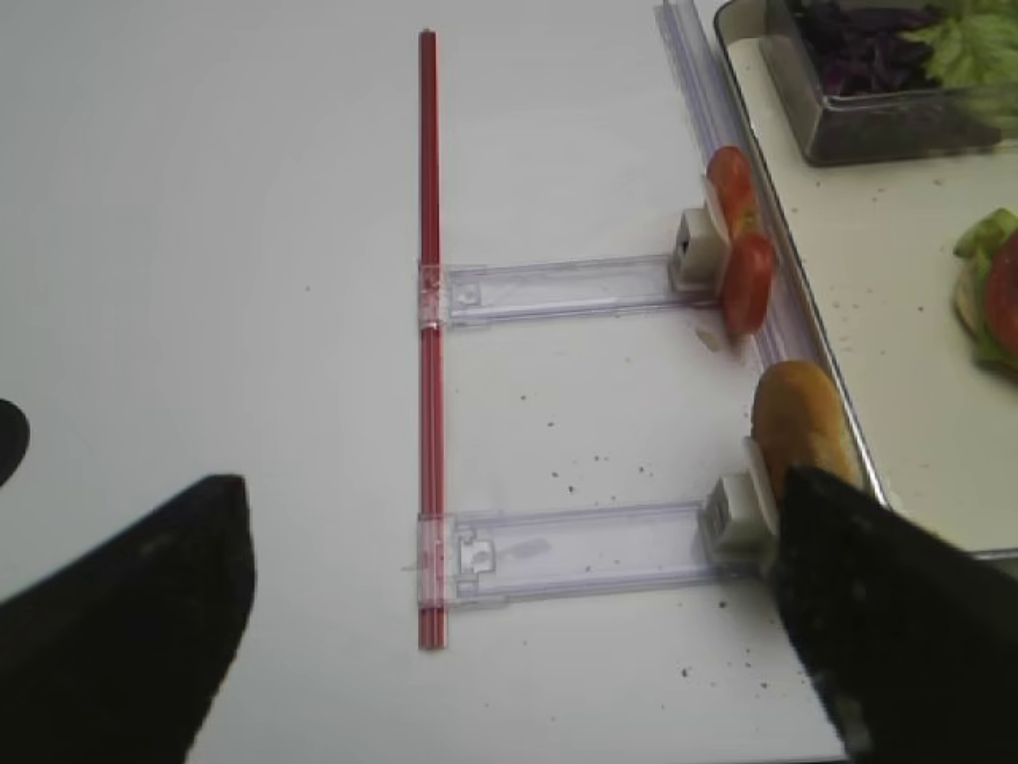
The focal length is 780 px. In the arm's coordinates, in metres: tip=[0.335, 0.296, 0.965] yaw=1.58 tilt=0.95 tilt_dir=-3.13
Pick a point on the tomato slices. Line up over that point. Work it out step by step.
Tomato slices: at (740, 242)
Going straight down, the gripper lands at: (517, 723)
Error right in the picture ≈ 0.103 m
Error up in the picture ≈ 0.187 m
Picture right, in the arm's axes = (cos(yaw), sin(yaw)) = (cos(1.58), sin(1.58)) = (-0.009, 1.000)
Picture up, in the arm's axes = (-sin(yaw), cos(yaw)) = (-1.000, -0.009)
Move = error right × picture right + error up × picture up = 0.103 × (-0.009, 1.000) + 0.187 × (-1.000, -0.009) = (-0.188, 0.101) m
New position = tip + move = (0.335, 0.296) + (-0.188, 0.101) = (0.147, 0.397) m
Distance to move = √((-0.188)² + 0.101²) = 0.213 m
Lined up already (within 0.02 m)? 0.213 ≥ 0.02, so no
